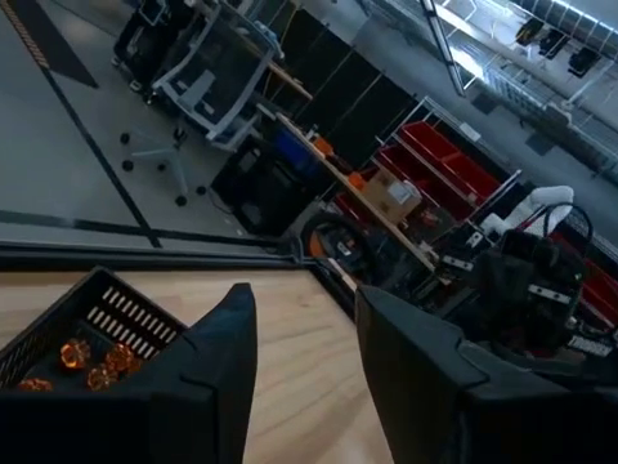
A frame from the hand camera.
the spot at pixel (165, 204) distance to camera: 2.7 m
the spot at pixel (251, 31) camera distance: 2.6 m
the spot at pixel (401, 146) distance to camera: 4.3 m
